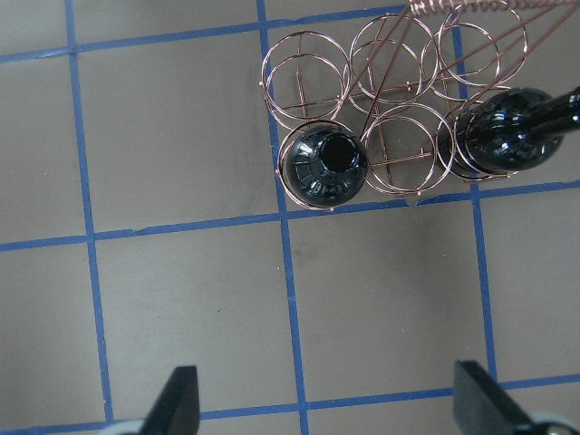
[request] How far ahead along the tool axis is the glossy black wine bottle at [510, 133] from the TCP?
[reply] 19.6 cm along the approach axis.
[request] Before grasping the glossy black wine bottle at [510, 133], what lateral and vertical alignment move is needed?
[reply] About 16.8 cm right and 11.0 cm up.
